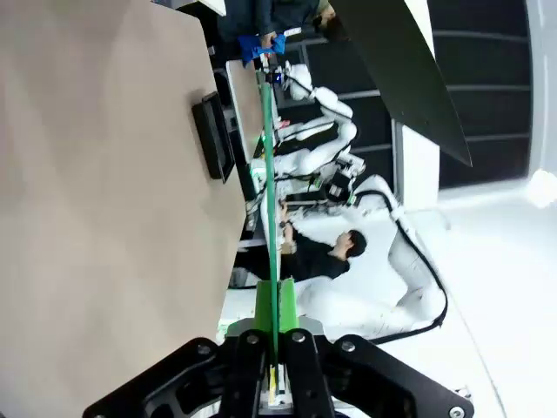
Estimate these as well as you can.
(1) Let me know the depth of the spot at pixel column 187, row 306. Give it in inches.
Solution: Depth: 18.1 inches.
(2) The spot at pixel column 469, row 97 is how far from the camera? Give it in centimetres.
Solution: 403.6 centimetres from the camera.
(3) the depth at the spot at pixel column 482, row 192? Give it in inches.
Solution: The depth is 184.4 inches.
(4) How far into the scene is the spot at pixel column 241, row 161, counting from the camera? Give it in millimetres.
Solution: The depth is 1719 millimetres.
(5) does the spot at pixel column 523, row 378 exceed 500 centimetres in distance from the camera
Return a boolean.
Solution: False
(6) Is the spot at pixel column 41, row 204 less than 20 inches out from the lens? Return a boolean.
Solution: True
